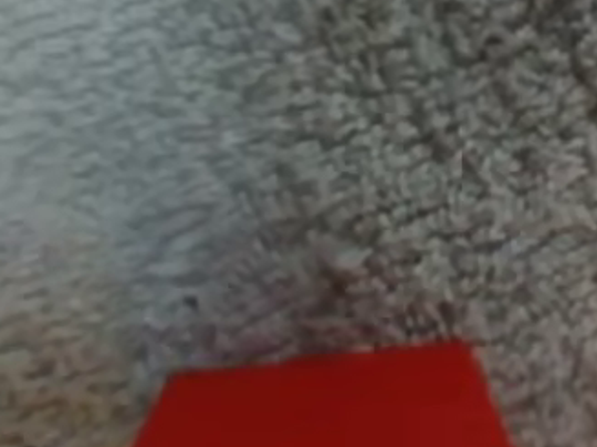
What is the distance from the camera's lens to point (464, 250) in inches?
5.46

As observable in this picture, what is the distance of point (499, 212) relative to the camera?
138 mm

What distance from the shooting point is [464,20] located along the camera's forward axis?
134 mm

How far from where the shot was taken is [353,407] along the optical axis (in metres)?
0.121

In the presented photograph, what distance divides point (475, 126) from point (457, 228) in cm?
1.3

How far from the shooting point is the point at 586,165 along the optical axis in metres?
0.136

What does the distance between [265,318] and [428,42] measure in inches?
1.57

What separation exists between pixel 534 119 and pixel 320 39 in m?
0.028

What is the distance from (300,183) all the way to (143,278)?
2.3 cm

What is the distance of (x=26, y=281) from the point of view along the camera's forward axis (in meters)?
0.141

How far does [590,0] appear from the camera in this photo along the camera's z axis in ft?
0.438

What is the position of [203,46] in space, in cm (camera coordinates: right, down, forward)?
(-1.2, -2.2, 13.6)

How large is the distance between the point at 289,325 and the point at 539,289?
3.2cm

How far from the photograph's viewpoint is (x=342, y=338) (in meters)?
0.141

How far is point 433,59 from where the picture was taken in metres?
0.135

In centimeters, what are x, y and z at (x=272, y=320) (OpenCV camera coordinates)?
(-0.3, 1.2, 14.1)

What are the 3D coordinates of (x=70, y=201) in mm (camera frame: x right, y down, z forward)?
(-29, -3, 140)
